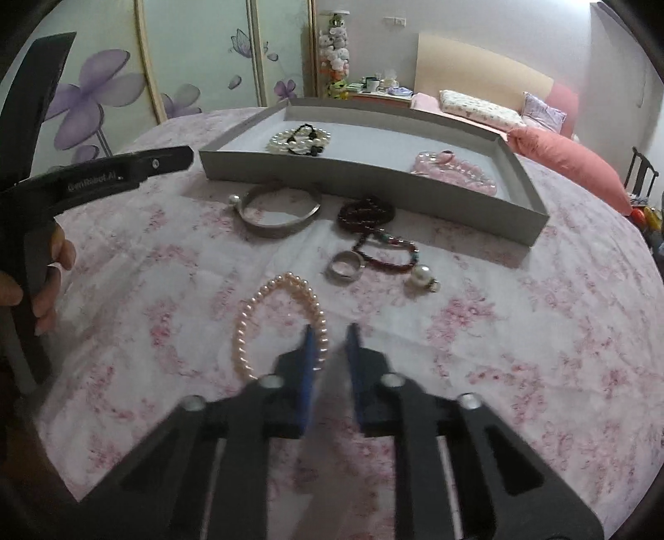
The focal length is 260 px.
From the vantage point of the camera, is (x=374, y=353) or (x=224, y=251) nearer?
(x=374, y=353)

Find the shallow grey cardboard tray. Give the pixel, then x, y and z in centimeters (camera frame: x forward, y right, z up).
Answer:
[373,176], at (18.0, 3.2, 7.1)

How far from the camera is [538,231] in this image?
156 mm

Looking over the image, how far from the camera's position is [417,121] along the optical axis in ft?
0.98

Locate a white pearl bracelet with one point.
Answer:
(299, 139)

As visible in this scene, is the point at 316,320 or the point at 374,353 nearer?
the point at 374,353

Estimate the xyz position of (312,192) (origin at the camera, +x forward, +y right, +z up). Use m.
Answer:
(0.209, -0.016, 0.067)

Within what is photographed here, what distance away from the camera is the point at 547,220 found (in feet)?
0.48

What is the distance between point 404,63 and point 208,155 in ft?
7.13

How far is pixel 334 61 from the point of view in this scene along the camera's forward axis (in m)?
1.52

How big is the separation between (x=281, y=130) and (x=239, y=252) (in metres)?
0.24

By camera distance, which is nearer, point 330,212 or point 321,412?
point 321,412

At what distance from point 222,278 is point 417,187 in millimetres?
152

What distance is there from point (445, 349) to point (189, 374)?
14.0 cm

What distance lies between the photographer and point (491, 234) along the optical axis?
0.590 ft

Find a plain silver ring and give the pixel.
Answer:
(345, 267)

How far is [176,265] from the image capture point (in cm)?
16.4

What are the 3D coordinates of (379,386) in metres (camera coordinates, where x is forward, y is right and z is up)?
(0.075, 0.016, -0.037)

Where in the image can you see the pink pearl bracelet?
(279,328)

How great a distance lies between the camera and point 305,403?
70mm

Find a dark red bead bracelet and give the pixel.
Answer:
(388, 251)

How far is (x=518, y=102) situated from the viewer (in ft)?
4.22

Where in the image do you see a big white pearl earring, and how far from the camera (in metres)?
(422, 276), 0.146 metres
